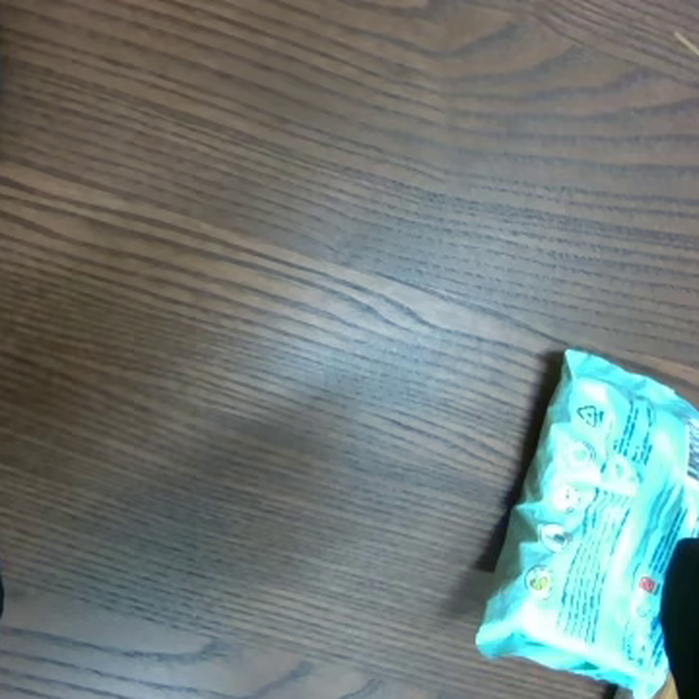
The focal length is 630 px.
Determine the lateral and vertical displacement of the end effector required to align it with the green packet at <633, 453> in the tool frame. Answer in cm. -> 12.3 centimetres to the right; 7.4 centimetres down
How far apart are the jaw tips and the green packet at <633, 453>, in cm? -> approximately 19.8 centimetres
